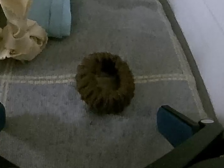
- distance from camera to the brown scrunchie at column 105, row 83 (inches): 6.2
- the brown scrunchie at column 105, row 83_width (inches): 1.6
